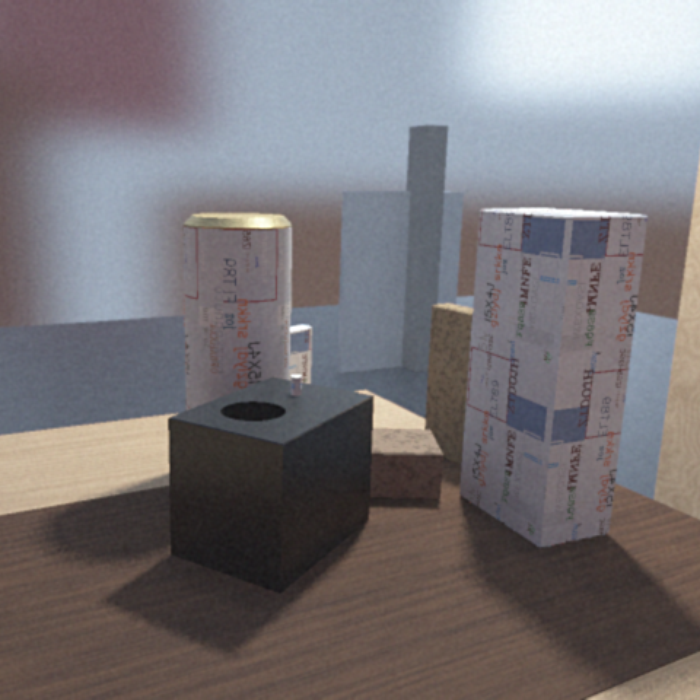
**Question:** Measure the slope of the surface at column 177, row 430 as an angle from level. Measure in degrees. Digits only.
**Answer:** 90

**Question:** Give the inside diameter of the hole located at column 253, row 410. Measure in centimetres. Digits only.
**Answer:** 2.7

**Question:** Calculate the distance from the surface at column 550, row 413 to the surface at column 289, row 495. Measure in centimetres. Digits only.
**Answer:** 11.5

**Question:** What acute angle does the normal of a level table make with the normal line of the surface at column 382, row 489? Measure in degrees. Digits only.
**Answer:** 89

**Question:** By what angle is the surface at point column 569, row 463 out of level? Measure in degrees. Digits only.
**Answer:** 90

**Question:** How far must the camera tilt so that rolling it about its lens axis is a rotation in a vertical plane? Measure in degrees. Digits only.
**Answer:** 13

